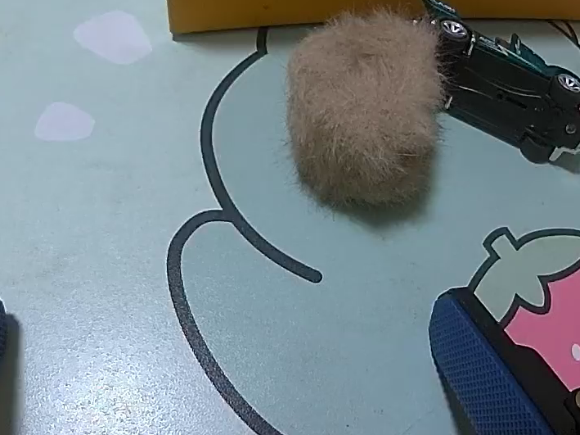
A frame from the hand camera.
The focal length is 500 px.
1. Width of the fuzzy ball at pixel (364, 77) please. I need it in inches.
Roughly 1.5 in
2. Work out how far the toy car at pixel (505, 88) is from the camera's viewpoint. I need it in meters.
Roughly 0.135 m
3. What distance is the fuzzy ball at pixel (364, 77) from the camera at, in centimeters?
Roughly 12.0 cm
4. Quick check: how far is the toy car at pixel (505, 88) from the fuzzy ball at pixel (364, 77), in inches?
Roughly 2.1 in
